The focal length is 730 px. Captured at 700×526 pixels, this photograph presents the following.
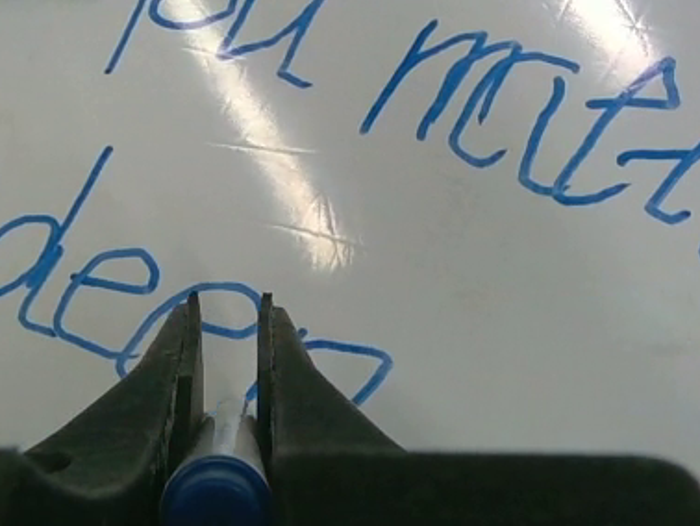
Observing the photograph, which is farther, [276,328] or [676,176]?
[676,176]

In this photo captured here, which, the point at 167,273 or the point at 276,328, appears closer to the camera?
the point at 276,328

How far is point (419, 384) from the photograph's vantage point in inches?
7.54

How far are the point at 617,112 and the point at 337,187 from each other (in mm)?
74

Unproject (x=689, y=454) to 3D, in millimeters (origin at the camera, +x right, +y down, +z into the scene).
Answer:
(80, 45, 184)

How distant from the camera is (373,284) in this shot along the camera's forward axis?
19.5cm

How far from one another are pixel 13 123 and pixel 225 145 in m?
0.07

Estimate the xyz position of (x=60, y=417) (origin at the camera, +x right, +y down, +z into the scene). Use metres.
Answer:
(-0.082, 0.044, 0.199)

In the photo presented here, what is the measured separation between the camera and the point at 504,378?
0.19m

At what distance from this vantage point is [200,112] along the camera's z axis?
0.20 metres

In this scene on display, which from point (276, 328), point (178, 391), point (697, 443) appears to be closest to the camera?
point (178, 391)

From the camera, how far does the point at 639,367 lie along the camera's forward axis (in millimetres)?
187

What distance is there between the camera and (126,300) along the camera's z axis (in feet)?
0.66

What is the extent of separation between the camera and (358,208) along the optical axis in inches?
7.77

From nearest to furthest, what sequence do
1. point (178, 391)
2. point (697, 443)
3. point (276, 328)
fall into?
point (178, 391)
point (276, 328)
point (697, 443)

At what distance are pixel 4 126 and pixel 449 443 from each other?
15.7 centimetres

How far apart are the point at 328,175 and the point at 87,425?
12.3cm

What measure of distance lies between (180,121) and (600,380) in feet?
0.43

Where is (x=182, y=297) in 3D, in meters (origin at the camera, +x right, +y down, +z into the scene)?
(-0.047, 0.009, 0.199)

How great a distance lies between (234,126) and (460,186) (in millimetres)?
65

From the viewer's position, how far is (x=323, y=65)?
20.2 centimetres

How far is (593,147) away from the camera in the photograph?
193 mm

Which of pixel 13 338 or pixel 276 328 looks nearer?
pixel 276 328
